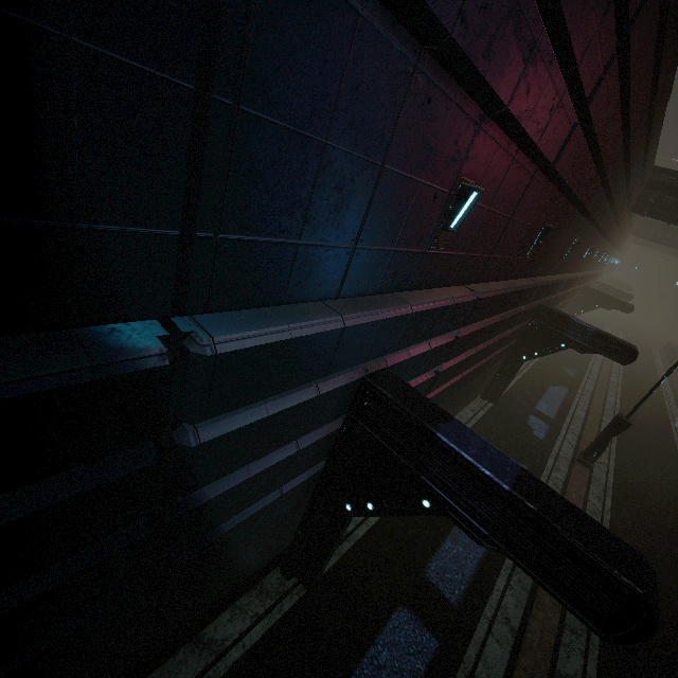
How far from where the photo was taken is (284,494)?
194 inches

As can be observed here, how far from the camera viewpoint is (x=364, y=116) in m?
2.59

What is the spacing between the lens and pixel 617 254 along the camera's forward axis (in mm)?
42531

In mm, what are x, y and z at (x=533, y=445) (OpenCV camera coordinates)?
(7903, 4328, 13781)

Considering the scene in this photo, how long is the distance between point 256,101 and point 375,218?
1638mm

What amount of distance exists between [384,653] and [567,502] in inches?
196

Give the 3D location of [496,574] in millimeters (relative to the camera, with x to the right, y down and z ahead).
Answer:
(3843, 5758, 8281)

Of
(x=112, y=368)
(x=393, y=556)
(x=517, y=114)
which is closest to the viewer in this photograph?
(x=112, y=368)

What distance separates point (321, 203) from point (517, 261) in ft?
23.6

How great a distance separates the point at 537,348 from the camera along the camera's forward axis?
45.9ft

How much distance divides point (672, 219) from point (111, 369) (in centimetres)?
2646

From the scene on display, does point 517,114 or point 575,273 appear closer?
point 517,114

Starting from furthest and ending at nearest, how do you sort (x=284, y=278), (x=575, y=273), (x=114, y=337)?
(x=575, y=273), (x=284, y=278), (x=114, y=337)

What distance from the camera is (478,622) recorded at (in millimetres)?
7188

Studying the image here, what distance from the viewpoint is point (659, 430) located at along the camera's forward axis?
19281 millimetres

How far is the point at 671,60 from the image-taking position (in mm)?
7766

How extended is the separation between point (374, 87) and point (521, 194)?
4639 mm

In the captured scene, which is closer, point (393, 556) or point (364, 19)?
point (364, 19)

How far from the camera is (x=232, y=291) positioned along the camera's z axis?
2576mm

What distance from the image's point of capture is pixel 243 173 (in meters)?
2.14

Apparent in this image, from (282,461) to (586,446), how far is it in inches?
638

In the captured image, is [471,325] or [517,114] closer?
[517,114]

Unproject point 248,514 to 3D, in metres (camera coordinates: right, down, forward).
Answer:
(-1.19, 2.30, 4.45)
